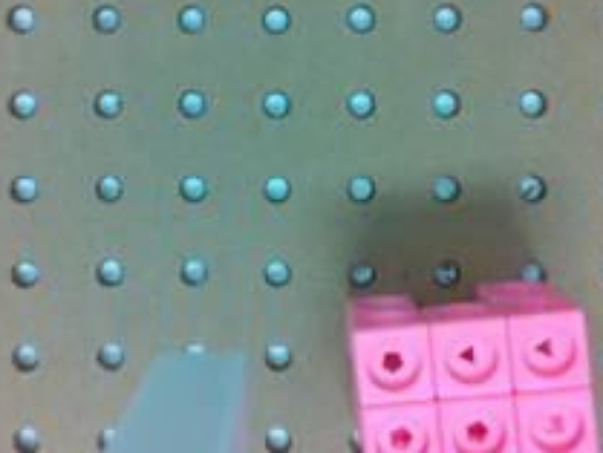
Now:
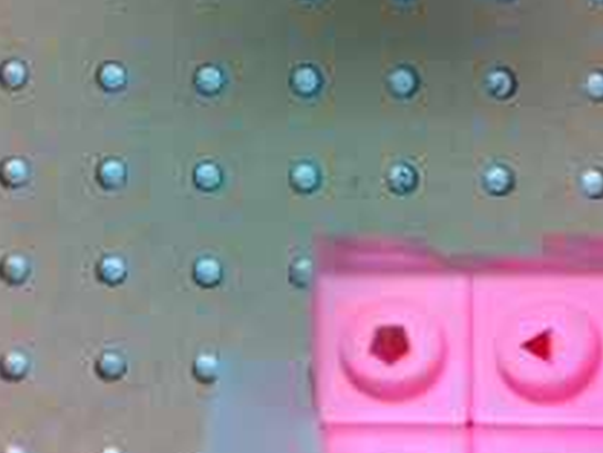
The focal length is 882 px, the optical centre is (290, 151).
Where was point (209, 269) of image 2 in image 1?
[279, 353]
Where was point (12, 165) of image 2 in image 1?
[109, 266]
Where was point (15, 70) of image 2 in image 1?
[111, 185]
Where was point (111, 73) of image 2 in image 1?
[192, 185]
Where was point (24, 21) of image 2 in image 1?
[118, 143]
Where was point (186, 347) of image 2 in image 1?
[260, 423]
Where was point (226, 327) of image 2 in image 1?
[295, 405]
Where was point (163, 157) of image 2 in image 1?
[238, 257]
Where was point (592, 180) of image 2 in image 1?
out of view
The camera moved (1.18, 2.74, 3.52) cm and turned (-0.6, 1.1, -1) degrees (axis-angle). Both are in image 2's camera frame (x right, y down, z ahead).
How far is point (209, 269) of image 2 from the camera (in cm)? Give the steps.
Same point in image 1: (279, 353)
Lens distortion: small
Without the rotation = (279, 353) rotated by (0.6, -1.1, 1) degrees = (259, 343)
Disparity in y = 343 − 269 = 74 px
Pixels from centre = 343 − 151 = 192 px
Depth = (focal length × move down − pixels from centre × move ahead) ÷ disparity = (882 × 2.74 − 192 × 3.52) ÷ 74 = (2416.68 − 675.84) ÷ 74 = 1740.84 ÷ 74 = 23.5 cm
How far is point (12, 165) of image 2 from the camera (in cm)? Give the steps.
Same point in image 1: (109, 266)
Lens distortion: small
Without the rotation = (109, 266) rotated by (0.6, -1.1, 1) degrees = (90, 254)
Disparity in y = 254 − 165 = 89 px
Pixels from centre = 254 − 151 = 103 px
Depth = (focal length × move down − pixels from centre × move ahead) ÷ disparity = (882 × 2.74 − 103 × 3.52) ÷ 89 = (2416.68 − 362.56) ÷ 89 = 2054.12 ÷ 89 = 23.1 cm
